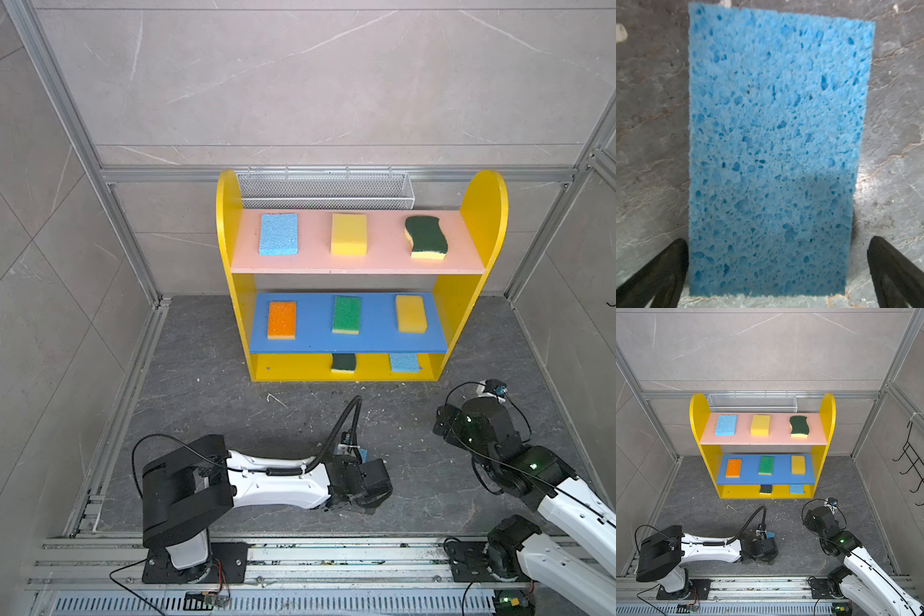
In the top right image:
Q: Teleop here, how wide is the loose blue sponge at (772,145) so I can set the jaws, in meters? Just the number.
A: 0.074
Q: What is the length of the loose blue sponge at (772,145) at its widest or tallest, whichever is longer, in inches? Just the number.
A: 4.7
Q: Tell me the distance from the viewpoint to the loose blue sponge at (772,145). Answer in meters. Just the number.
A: 0.081
